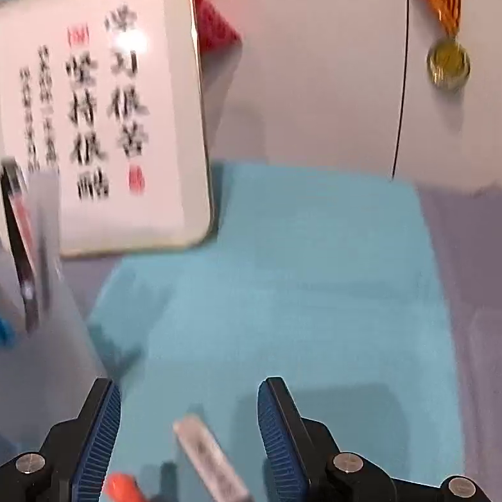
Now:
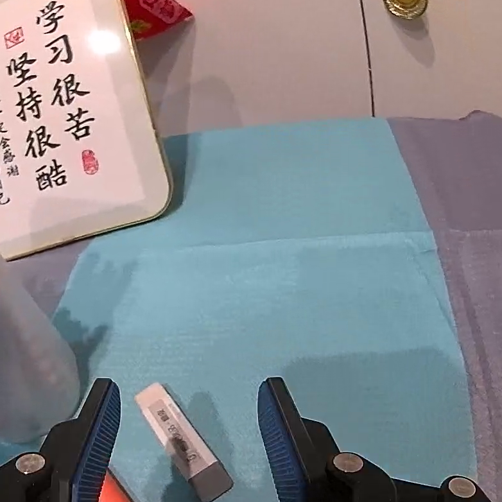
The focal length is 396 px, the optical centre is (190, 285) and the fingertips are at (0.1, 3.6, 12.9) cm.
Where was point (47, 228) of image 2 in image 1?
[80, 236]
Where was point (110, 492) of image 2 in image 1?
out of view
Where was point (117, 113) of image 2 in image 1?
[172, 137]
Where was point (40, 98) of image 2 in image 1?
[95, 104]
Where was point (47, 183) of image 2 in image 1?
[88, 192]
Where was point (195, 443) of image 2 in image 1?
[228, 475]
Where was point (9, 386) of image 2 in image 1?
[54, 406]
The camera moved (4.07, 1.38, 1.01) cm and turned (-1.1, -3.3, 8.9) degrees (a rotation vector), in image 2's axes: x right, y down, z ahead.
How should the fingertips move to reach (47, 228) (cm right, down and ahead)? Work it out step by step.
In image 1: (80, 236)
Lens distortion: too large to triangulate
Depth: about 31.5 cm
Right of the camera: about -12.1 cm
Down from the camera: about -4.9 cm
Offset = (right, down, depth) - fingertips = (-12.1, -4.9, 31.5) - (0.1, 3.6, 12.9) = (-12.2, -8.5, 18.6) cm
Between the fingers? no
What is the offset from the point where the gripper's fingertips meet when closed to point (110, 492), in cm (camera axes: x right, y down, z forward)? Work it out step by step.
In image 1: out of view, so can't triangulate
Depth: about 15.7 cm
Right of the camera: about -3.6 cm
Down from the camera: about 9.2 cm
Offset = (right, down, depth) - fingertips = (-3.6, 9.2, 15.7) - (0.1, 3.6, 12.9) = (-3.7, 5.6, 2.8) cm
Between the fingers? no
